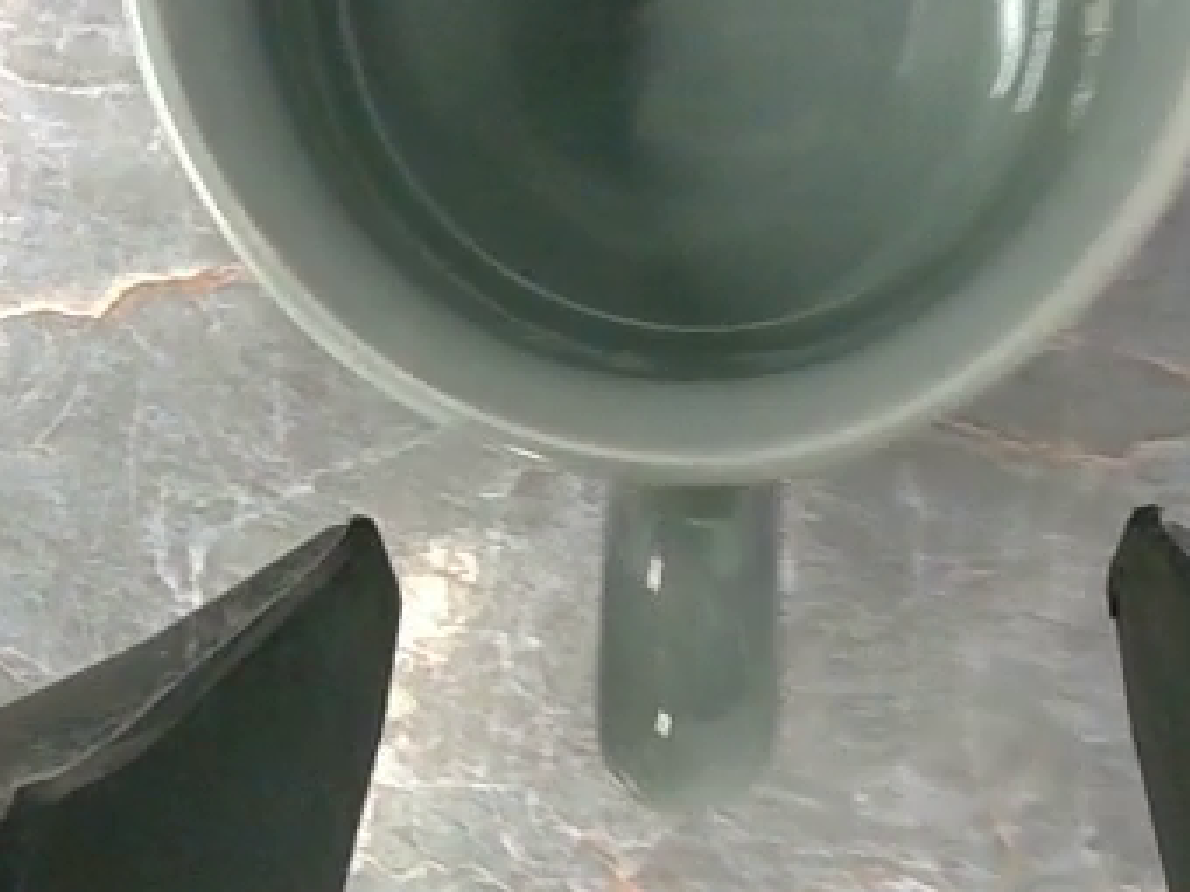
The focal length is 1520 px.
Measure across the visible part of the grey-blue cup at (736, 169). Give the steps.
Real span ≈ 8.2 cm
Endpoints: (190, 169), (1184, 169)
Span in the image = 1184 - 190 = 994 px
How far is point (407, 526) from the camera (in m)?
0.225
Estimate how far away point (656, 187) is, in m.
0.208
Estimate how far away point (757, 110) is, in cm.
20.7
